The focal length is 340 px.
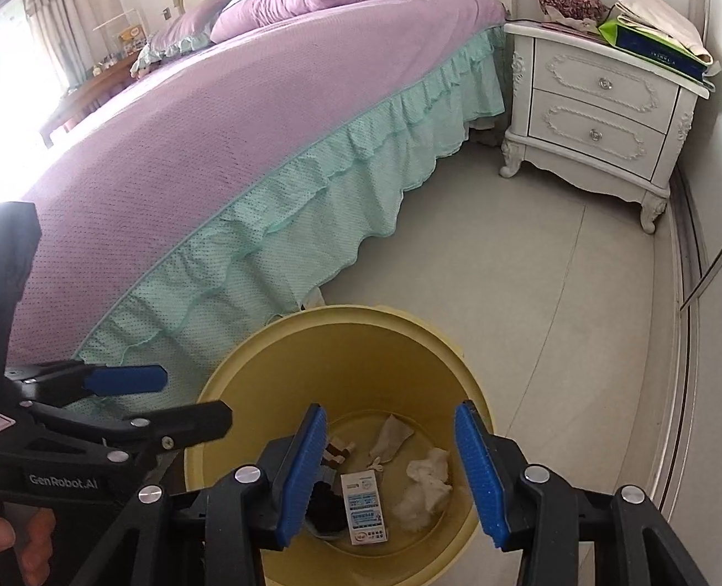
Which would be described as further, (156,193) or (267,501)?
(156,193)

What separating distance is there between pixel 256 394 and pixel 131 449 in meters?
0.283

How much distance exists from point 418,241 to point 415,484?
20.37 inches

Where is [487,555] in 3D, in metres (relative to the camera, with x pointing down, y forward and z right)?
(0.377, 0.355, 0.178)

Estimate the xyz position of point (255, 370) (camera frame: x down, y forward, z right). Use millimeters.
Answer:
(81, 346, -114)

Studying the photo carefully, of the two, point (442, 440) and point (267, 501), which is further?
point (442, 440)

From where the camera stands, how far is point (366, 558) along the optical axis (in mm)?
366

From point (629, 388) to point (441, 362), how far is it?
0.454m

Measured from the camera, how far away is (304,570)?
253 millimetres

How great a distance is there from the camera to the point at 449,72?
1.933ft

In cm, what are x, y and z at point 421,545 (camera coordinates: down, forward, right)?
(32.8, 34.9, 7.4)

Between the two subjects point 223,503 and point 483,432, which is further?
point 483,432

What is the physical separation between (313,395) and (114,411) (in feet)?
0.855

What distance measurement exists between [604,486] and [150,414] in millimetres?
594

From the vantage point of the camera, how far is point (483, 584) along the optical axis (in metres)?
0.328

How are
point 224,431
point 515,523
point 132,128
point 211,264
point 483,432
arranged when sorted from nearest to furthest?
point 515,523 → point 483,432 → point 224,431 → point 132,128 → point 211,264

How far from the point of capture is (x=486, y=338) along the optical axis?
1.902 feet

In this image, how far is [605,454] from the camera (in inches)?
15.81

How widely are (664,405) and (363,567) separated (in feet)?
1.624

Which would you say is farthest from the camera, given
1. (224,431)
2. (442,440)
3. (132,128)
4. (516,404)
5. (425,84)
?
(425,84)

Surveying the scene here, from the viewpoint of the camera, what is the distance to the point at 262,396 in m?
0.367

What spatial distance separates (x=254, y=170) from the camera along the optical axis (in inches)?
14.59

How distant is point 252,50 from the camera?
1.087ft
